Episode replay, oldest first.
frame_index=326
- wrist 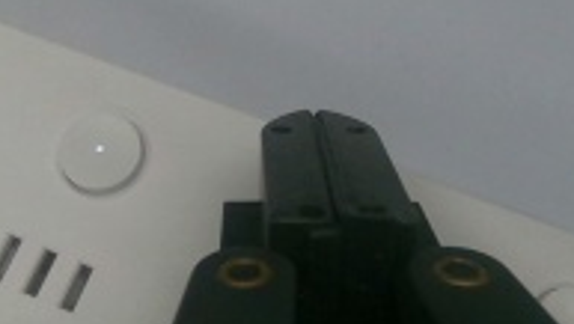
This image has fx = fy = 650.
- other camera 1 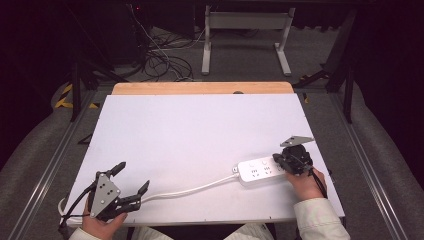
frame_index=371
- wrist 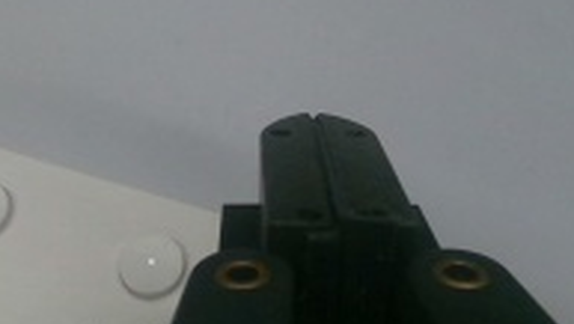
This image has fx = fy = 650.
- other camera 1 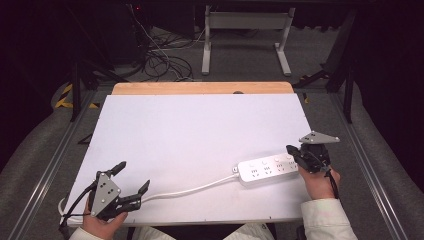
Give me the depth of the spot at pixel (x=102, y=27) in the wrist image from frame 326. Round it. About 0.15 m.
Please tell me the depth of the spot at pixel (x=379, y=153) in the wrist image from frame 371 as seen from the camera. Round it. Maybe 0.09 m.
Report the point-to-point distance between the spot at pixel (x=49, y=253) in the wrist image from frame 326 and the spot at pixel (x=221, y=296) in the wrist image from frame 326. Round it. Roughly 0.05 m in a straight line.
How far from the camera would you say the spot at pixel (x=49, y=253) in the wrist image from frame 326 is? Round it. Roughly 0.10 m from the viewpoint.
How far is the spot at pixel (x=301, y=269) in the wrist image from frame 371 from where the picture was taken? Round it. I'd say 0.08 m.
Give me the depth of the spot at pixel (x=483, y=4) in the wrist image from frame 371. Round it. Its depth is about 0.24 m.
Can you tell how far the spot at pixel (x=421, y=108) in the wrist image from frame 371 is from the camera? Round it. 0.21 m, roughly.
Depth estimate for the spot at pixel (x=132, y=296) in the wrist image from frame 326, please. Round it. 0.10 m from the camera.
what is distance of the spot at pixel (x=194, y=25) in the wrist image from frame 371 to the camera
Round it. It's roughly 0.22 m from the lens.
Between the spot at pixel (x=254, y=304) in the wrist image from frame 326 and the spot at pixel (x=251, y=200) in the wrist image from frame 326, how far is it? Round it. roughly 0.03 m
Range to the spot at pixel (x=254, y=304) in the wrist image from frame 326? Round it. The spot at pixel (x=254, y=304) in the wrist image from frame 326 sits about 0.07 m away.
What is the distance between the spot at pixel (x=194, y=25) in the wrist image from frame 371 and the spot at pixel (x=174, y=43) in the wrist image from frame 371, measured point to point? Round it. Best guess: 0.01 m.
